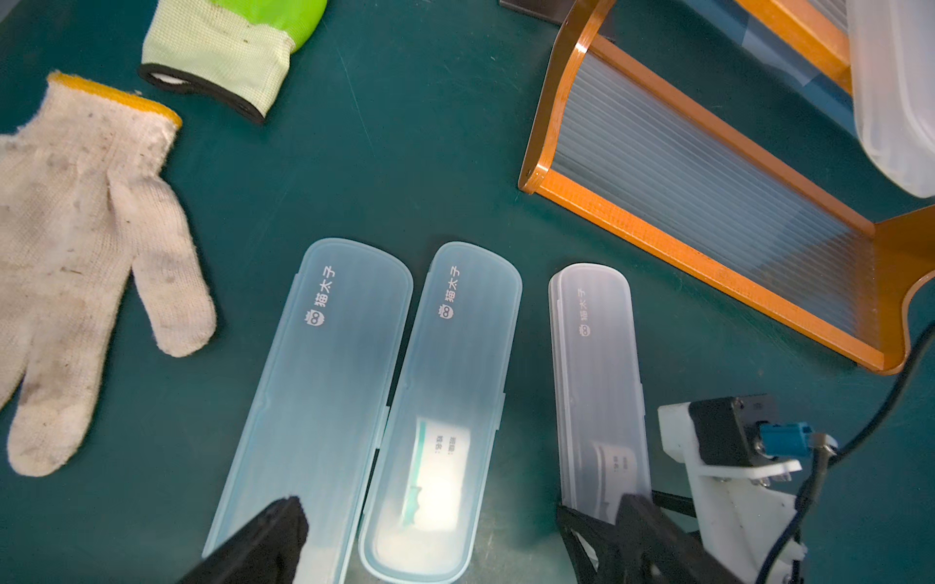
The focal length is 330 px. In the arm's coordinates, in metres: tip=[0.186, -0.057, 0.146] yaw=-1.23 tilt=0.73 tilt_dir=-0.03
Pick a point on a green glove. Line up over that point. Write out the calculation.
Green glove: pixel (219, 47)
Spot straight below the gripper: (404, 431)
Gap right in the picture ≈ -0.130 m
Gap up in the picture ≈ 0.233 m
Picture right, in the arm's axes = (cos(yaw), sin(yaw)) = (cos(-1.23), sin(-1.23)) = (0.334, -0.942)
Picture up, in the arm's axes = (-sin(yaw), cos(yaw)) = (0.942, 0.334)
Move = gap right × picture right + gap up × picture up = -0.130 × (0.334, -0.942) + 0.233 × (0.942, 0.334) = (0.176, 0.200) m
New position = tip + move = (0.186, -0.057) + (0.176, 0.200) = (0.362, 0.143) m
Length of the move = √(0.176² + 0.200²) = 0.266 m
Already lined up (within 0.02 m)? 0.266 ≥ 0.02, so no
